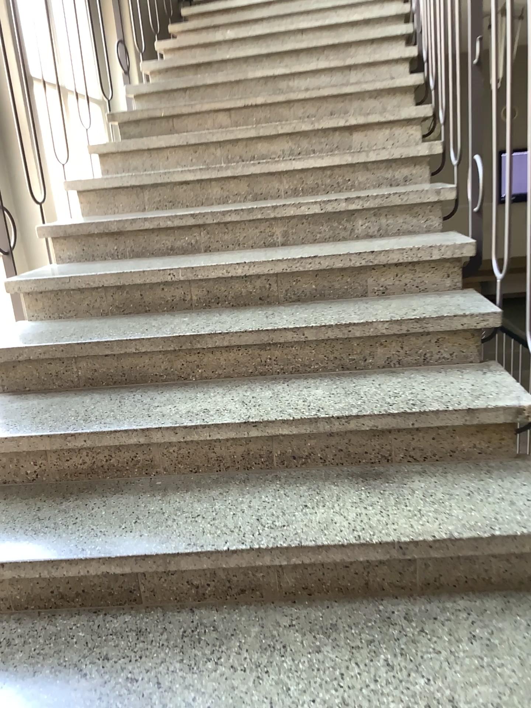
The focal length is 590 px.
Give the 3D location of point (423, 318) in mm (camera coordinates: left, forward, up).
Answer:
(-460, 1709, 81)

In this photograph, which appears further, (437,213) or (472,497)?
(437,213)

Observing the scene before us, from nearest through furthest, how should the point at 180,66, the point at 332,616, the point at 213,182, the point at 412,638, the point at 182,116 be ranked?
the point at 412,638 → the point at 332,616 → the point at 213,182 → the point at 182,116 → the point at 180,66

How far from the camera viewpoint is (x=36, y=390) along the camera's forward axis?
1.85 meters

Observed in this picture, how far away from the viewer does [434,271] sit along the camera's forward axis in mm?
1971

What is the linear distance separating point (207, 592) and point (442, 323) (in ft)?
3.14

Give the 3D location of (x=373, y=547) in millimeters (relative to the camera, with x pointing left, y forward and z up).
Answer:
(-233, 1264, -431)

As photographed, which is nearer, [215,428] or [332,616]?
[332,616]

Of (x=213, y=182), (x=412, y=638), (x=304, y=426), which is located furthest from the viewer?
(x=213, y=182)

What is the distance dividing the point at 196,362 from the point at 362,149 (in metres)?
1.34

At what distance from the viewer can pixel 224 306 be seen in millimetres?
2039

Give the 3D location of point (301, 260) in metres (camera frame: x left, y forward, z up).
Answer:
(-0.13, 2.02, 0.29)

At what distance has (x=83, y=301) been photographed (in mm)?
2119

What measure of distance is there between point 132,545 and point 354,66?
2.83m

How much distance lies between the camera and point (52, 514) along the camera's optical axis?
1.43 meters

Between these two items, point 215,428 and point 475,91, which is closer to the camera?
point 215,428

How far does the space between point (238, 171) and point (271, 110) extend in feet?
2.04

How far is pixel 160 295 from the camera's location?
2066mm

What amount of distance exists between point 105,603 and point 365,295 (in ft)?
3.98

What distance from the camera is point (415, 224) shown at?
7.38 ft

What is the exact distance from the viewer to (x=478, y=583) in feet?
4.21

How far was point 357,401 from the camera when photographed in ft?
5.02

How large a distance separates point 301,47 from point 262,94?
59 centimetres
